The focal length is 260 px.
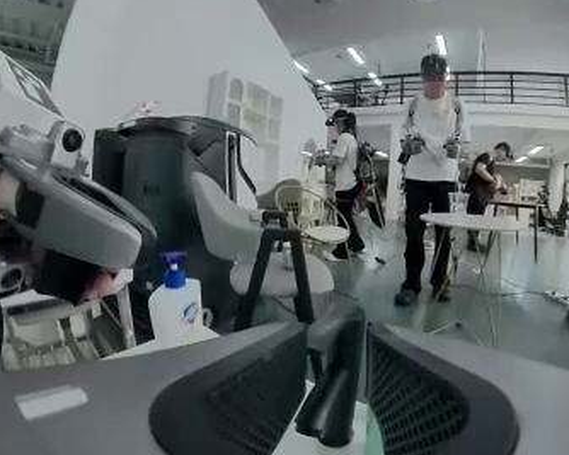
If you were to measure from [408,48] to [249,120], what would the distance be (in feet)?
18.501

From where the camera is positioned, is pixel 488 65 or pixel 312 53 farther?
pixel 312 53

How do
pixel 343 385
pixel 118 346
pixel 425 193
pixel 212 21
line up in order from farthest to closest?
pixel 212 21 → pixel 425 193 → pixel 118 346 → pixel 343 385

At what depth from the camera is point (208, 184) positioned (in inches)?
36.75

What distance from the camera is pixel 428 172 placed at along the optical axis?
59.59 inches

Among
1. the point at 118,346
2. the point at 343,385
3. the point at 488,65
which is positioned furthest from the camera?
the point at 488,65

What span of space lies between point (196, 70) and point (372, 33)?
17.000ft

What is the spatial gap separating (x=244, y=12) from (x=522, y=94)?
547.0cm

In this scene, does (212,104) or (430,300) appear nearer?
(430,300)

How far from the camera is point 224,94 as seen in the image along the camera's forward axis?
2.482 meters

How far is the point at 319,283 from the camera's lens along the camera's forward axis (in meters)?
0.877

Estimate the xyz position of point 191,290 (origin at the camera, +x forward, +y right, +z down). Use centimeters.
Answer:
(38.6, -14.0, 9.4)

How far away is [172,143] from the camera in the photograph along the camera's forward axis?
1.120 meters

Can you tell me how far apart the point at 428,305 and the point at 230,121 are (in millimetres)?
2512

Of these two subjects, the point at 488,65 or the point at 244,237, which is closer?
the point at 244,237

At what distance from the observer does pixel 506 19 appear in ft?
10.322

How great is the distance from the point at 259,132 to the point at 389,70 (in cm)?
582.7

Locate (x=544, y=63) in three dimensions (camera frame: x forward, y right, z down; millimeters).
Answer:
(3004, 5332, -3445)

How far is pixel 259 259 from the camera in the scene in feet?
2.531

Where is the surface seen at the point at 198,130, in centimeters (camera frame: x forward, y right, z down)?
(114.4, -41.0, -43.8)

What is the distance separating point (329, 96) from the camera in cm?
633.5

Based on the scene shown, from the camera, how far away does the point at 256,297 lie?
79.8cm

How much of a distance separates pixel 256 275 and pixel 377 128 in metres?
5.973
